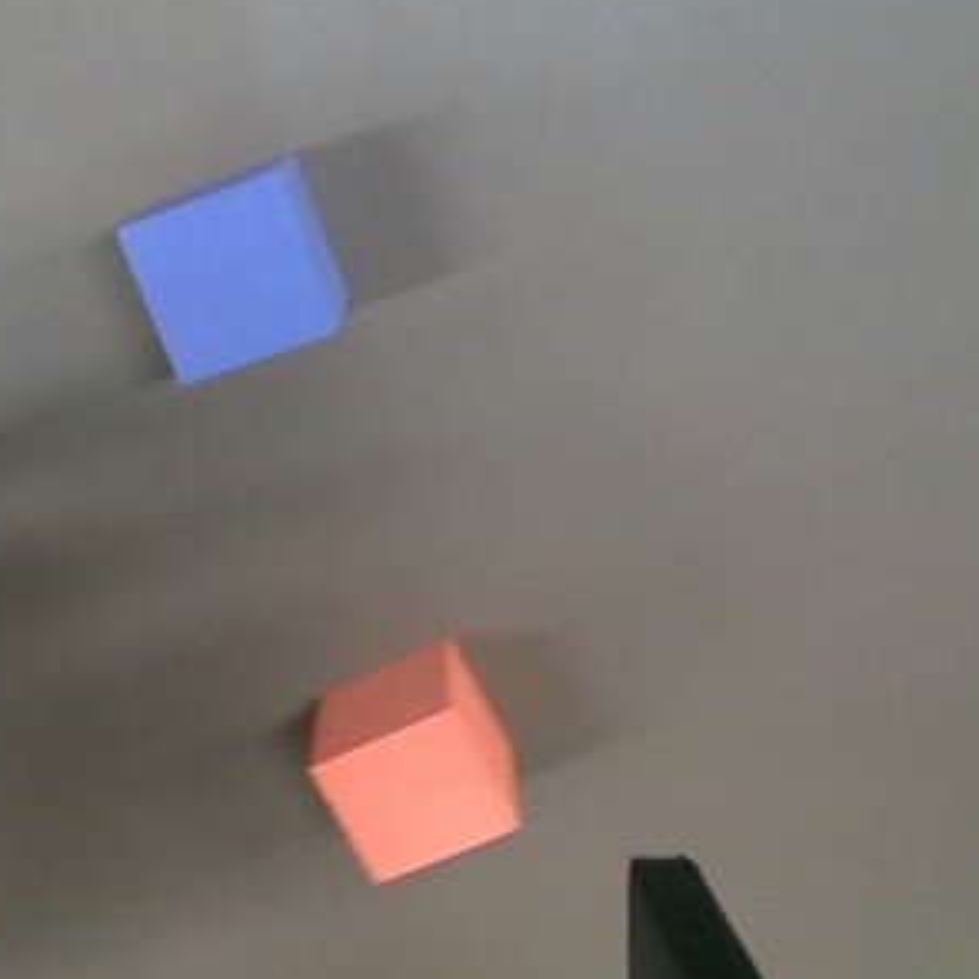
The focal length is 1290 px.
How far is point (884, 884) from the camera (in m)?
0.573
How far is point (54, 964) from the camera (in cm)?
60.8
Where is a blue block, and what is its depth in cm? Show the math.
Position in the image: (234, 264)
Opposite edges: (203, 188), (268, 355)
Size in the image = sqrt((268 - 203)^2 + (355 - 188)^2) = 179 px
Actual size: about 6.2 cm
Distance = focal length * actual size / size in the image = 1290 * 6.2 / 179 = 44.7 cm
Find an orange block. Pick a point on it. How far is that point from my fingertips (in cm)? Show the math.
Where the fingertips would meet: at (249, 880), depth: about 16.4 cm
Orange block: at (411, 747), depth: about 49.9 cm
Forward = object depth - fingertip depth = 49.9 - 16.4 = 33.5 cm
Right of the fingertips: about 4.1 cm
Down from the fingertips: about 7.0 cm
Total distance = sqrt(forward^2 + right^2 + down^2) = sqrt(33.5^2 + 4.1^2 + 7.0^2) = 34.5 cm
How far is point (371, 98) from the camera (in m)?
0.480
